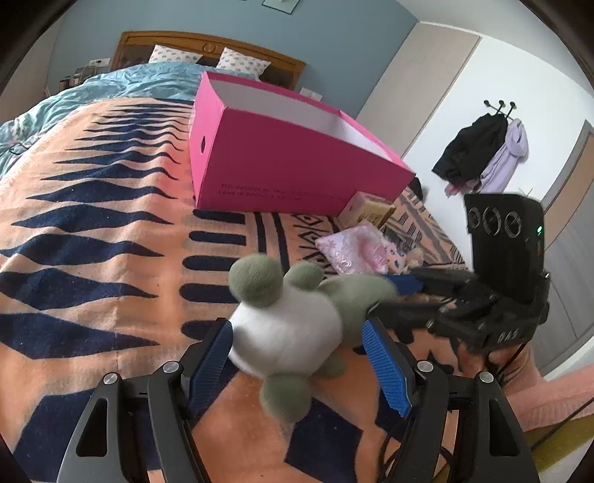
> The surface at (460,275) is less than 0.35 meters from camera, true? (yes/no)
Yes
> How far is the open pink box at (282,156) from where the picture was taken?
0.20 meters
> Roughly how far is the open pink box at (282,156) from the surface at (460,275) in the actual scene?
0.20 meters
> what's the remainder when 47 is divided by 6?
The remainder is 5
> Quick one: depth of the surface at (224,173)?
0.19 meters
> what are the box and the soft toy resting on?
A bed with a patterned orange and navy cover
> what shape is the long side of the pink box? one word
Rectangular
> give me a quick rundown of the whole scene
A black gripper with blue pads is around a green and white plush toy on a bed with an orange and navy cover. A pink box and a few small items sit behind the toy, and a second black gripper-like device is on the right. Further back are pillows, a wooden headboard and clothes hanging on wall hooks.
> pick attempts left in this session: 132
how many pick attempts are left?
There are 132 pick attempts left.
